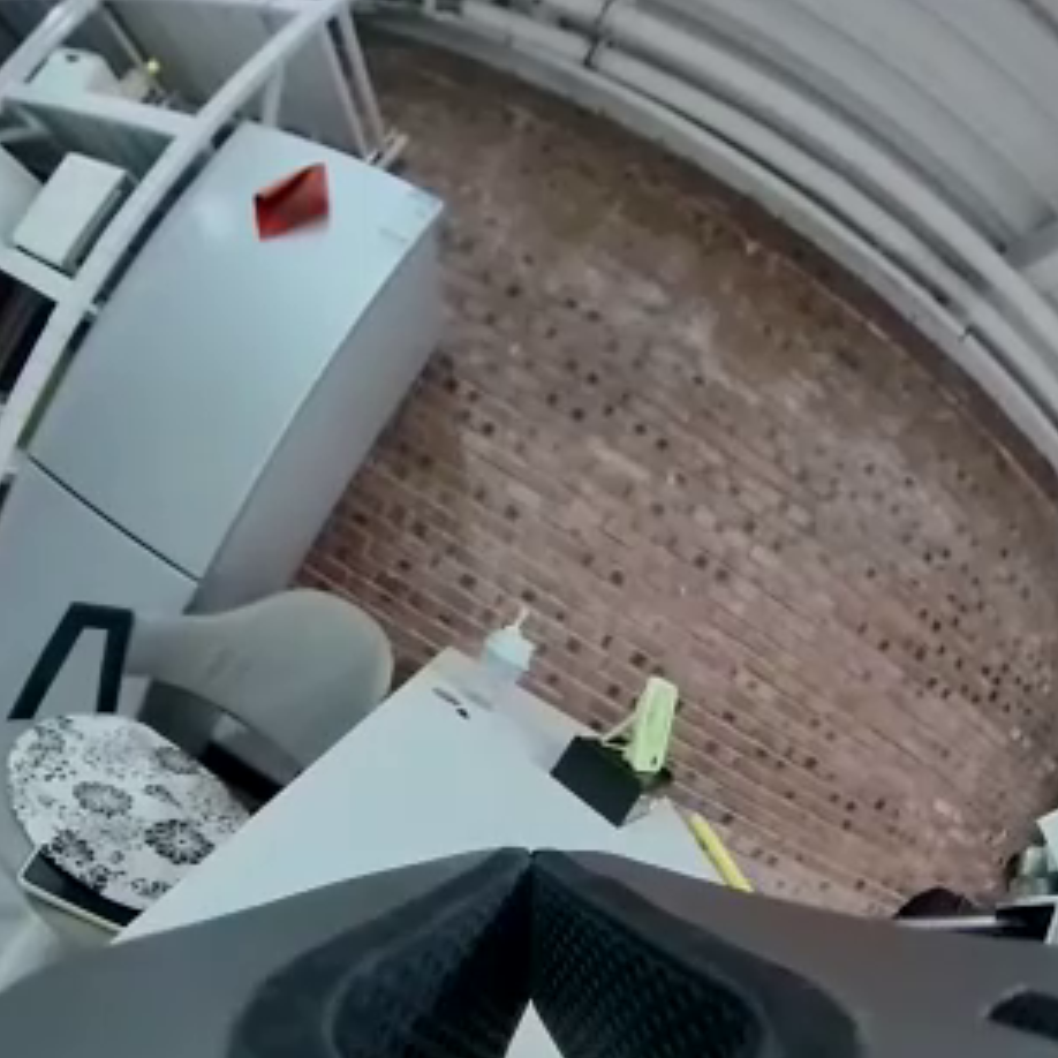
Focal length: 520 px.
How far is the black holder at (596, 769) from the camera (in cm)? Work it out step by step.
Actual span: about 13.4 cm
Opposite edges: (572, 746), (641, 798)
Span in the image = sqrt((641 - 572)^2 + (798 - 746)^2) = 86 px
Depth = focal length * actual span / span in the image = 520 * 13.4 / 86 = 81.0 cm
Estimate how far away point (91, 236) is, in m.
0.816
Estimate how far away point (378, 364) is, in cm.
109.4
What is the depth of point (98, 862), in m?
0.455
